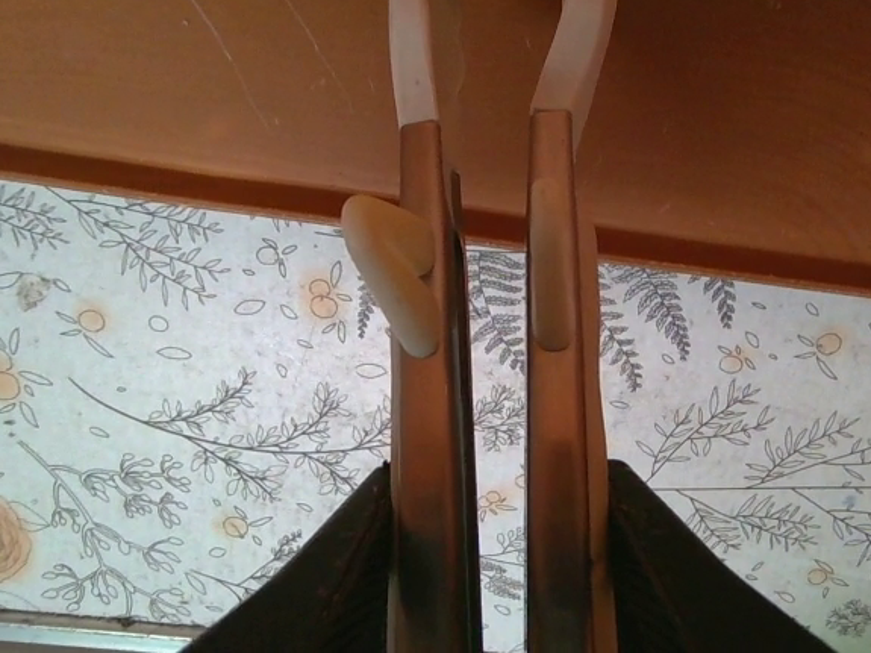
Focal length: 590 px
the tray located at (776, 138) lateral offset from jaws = 8.5 cm right
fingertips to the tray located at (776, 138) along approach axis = 10.9 cm
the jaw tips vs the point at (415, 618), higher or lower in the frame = Higher
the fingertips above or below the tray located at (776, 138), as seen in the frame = Below
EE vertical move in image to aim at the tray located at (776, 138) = Up
